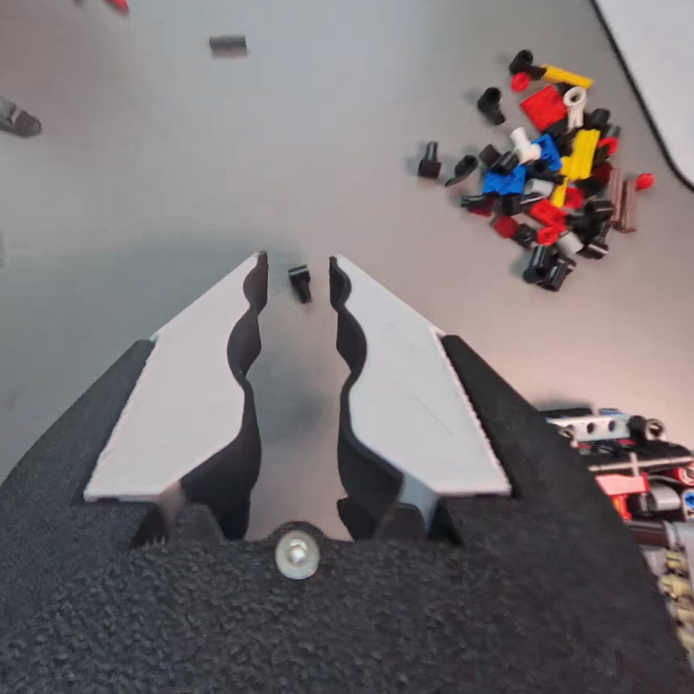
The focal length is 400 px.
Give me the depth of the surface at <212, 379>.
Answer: 82 mm
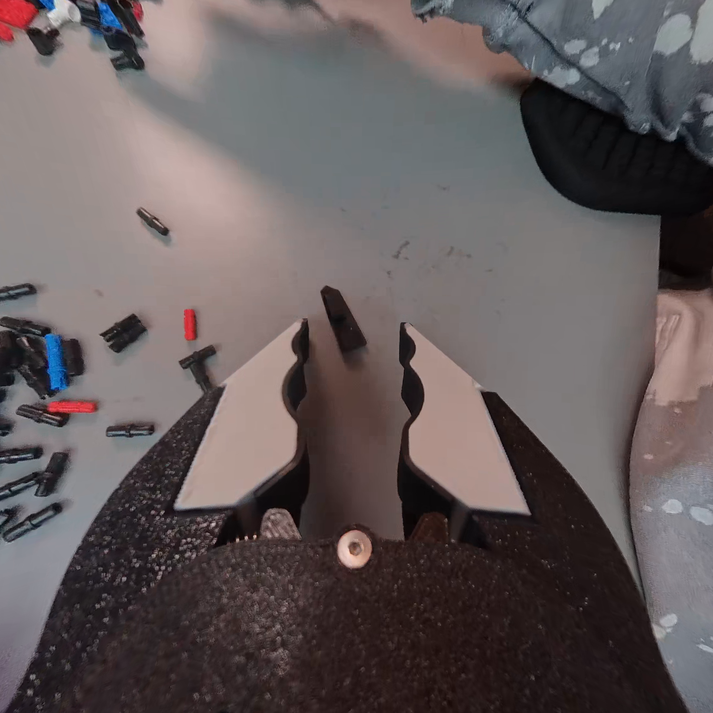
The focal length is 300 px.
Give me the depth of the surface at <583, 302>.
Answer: 205 mm
